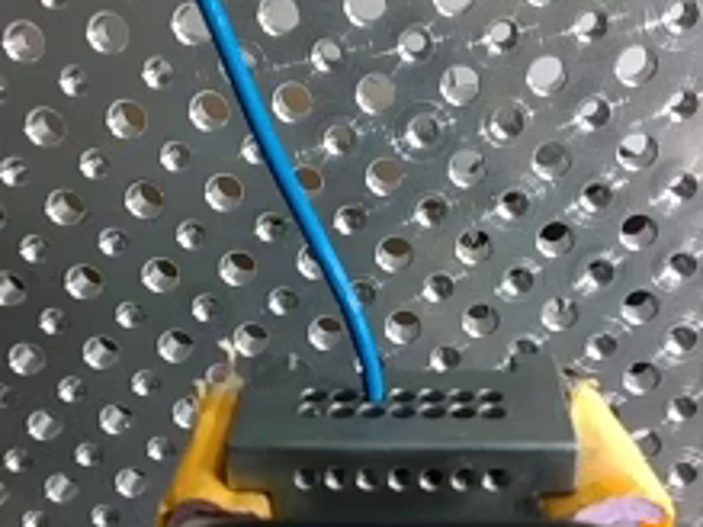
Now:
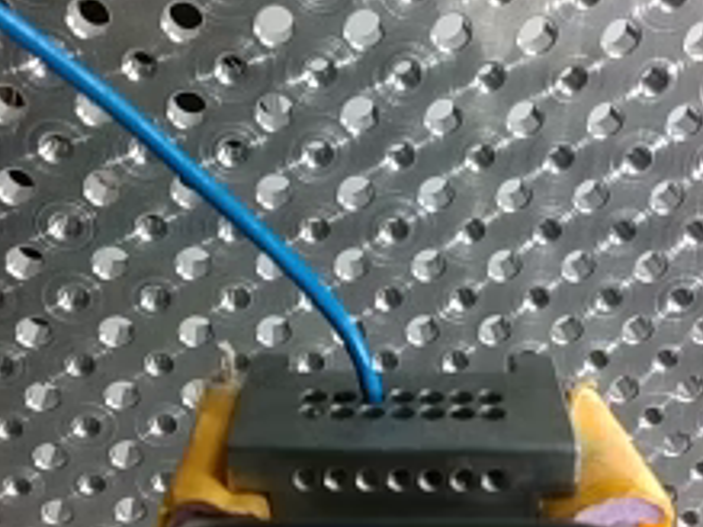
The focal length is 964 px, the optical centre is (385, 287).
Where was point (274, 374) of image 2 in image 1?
on the gripper
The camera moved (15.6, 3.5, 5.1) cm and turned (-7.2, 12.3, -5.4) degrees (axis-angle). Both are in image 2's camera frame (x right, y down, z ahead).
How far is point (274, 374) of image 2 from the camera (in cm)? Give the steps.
In image 1: it moves with the camera, so can't triangulate
Depth by eye ≈ 12.8 cm
